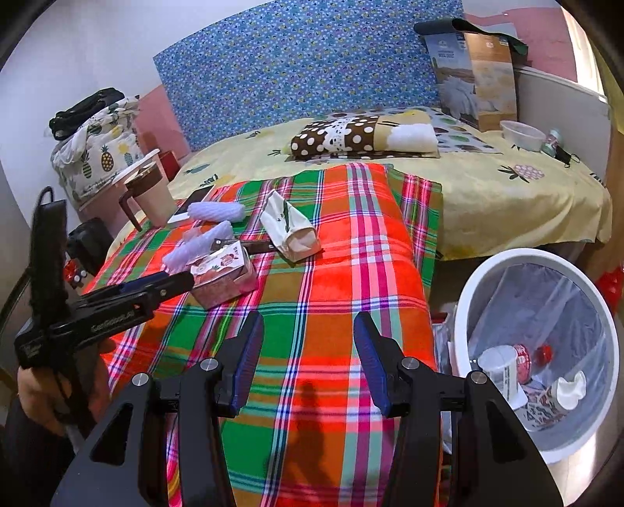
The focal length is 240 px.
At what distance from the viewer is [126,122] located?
0.837 metres

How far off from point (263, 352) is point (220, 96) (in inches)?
59.25

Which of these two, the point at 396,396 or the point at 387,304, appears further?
the point at 387,304

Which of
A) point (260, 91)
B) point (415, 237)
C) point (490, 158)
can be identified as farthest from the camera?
point (260, 91)

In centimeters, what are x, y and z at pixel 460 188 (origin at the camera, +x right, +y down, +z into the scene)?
(36.2, -16.7, 45.9)

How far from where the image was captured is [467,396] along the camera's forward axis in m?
0.056

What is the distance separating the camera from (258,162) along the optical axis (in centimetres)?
85.8

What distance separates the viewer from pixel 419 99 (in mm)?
1049

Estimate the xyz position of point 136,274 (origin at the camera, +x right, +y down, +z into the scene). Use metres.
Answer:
(-0.297, 0.026, 0.346)

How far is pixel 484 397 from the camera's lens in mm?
51

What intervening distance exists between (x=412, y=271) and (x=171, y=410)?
0.762ft

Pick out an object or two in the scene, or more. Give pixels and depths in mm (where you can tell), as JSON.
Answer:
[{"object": "white trash bin", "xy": [538, 351]}, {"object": "cloth", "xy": [351, 273], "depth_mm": 239}]

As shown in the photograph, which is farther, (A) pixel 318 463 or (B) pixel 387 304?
(B) pixel 387 304

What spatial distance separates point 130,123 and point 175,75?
1.531ft

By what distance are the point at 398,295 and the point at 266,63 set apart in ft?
4.655

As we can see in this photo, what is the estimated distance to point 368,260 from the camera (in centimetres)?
24.4

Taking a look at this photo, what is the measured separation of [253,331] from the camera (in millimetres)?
100

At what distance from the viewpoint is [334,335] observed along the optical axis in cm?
19.7
